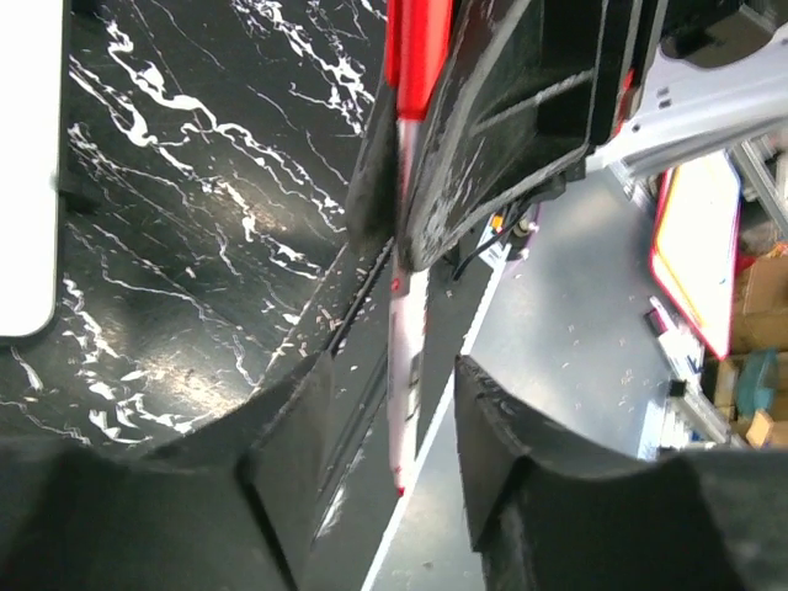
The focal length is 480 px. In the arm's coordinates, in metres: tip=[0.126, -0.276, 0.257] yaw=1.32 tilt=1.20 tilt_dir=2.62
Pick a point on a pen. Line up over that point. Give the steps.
Pen: pixel (416, 25)
Spot straight below the gripper: (389, 362)
Gap right in the picture ≈ -0.031 m (measured parallel to the ground, though from here the point appears right of the landing spot)
Gap up in the picture ≈ 0.067 m
Picture right, in the arm's axes = (cos(yaw), sin(yaw)) = (cos(1.32), sin(1.32)) = (0.248, 0.969)
Picture up, in the arm's axes = (-sin(yaw), cos(yaw)) = (-0.969, 0.248)
Move = gap right × picture right + gap up × picture up = -0.031 × (0.248, 0.969) + 0.067 × (-0.969, 0.248) = (-0.073, -0.013) m
Goal = tip + move = (0.126, -0.276) + (-0.073, -0.013) = (0.053, -0.289) m
Distance to move = √((-0.073)² + (-0.013)²) = 0.074 m
Lined up before moving (within 0.02 m)? 0.074 ≥ 0.02, so no
